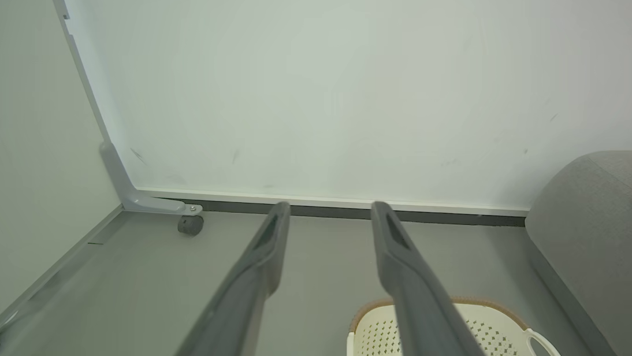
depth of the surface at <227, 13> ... 59.3cm
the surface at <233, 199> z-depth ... 81.1cm
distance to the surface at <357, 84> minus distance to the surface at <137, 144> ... -10.8cm
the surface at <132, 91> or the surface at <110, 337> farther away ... the surface at <132, 91>
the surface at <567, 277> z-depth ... 51.7cm
